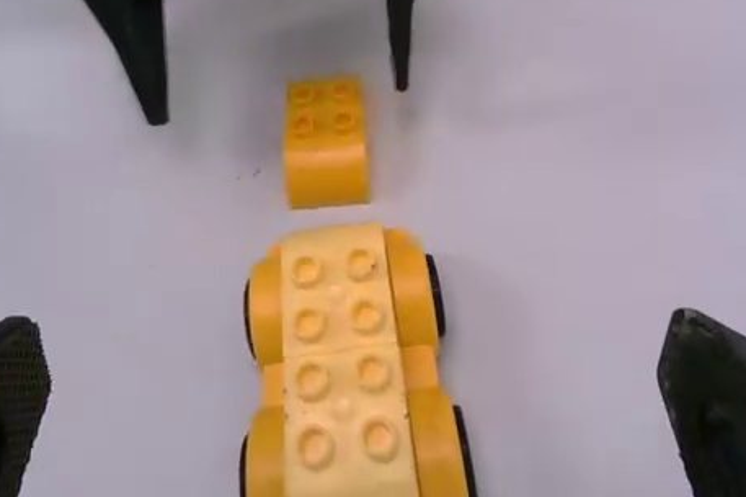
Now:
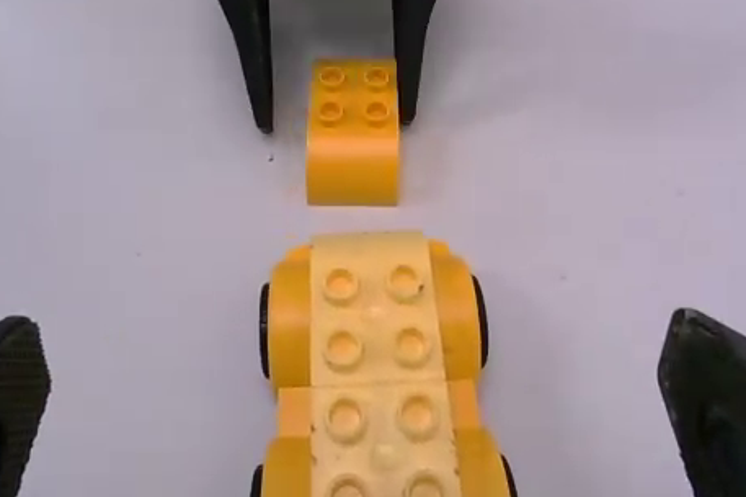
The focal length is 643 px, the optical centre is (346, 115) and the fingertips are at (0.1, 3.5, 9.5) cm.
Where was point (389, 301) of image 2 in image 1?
[347, 280]
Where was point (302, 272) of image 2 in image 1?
[276, 264]
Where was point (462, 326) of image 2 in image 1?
[417, 298]
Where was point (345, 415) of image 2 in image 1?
[311, 378]
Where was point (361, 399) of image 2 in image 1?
[324, 363]
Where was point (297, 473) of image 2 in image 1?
[275, 433]
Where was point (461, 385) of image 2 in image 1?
[416, 350]
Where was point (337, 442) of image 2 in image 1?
[304, 400]
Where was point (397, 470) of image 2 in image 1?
[354, 417]
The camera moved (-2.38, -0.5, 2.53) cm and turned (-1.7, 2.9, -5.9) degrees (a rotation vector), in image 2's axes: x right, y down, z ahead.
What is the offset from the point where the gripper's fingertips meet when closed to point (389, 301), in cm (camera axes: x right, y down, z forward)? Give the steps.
In image 1: (347, 280)
Lens distortion: small
With the camera's turn undone = (347, 280) rotated by (1.7, -2.9, 5.9) degrees = (299, 258)
Parallax in x = 299 - 389 = -90 px
Pixels from centre = 299 - 346 = -47 px
Depth = (focal length · move right - pixels from centre · move ahead) / parallax = (643 · (-2.38) - (-47) · 2.53) / (-90) = (-1530.34 - (-118.91)) / (-90) = -1411.43 / (-90) = 15.7 cm
Right of the camera = (x - centre x) · depth / focal length = (389 - 346) · 15.7 / 643 = 1.0 cm
Down from the camera = (y - centre y) · depth / focal length = (301 - 115) · 15.7 / 643 = 4.5 cm
Offset = (right, down, depth) - fingertips = (1.0, 4.5, 15.7) - (0.1, 3.5, 9.5) = (0.9, 1.0, 6.2) cm
Would closing now pinch that exact spot? no
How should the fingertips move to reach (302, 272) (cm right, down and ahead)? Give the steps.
In image 1: (276, 264)
Lens distortion: small
With the camera's turn undone = (276, 264) rotated by (1.7, -2.9, 5.9) degrees = (229, 235)
Parallax in x = 229 - 302 = -73 px
Pixels from centre = 229 - 346 = -117 px
Depth = (focal length · move right - pixels from centre · move ahead) / parallax = (643 · (-2.38) - (-117) · 2.53) / (-73) = (-1530.34 - (-296.01)) / (-73) = -1234.33 / (-73) = 16.9 cm
Right of the camera = (x - centre x) · depth / focal length = (302 - 346) · 16.9 / 643 = -1.2 cm
Down from the camera = (y - centre y) · depth / focal length = (272 - 115) · 16.9 / 643 = 4.1 cm
Offset = (right, down, depth) - fingertips = (-1.2, 4.1, 16.9) - (0.1, 3.5, 9.5) = (-1.3, 0.6, 7.4) cm
Would closing now pinch that exact spot? no
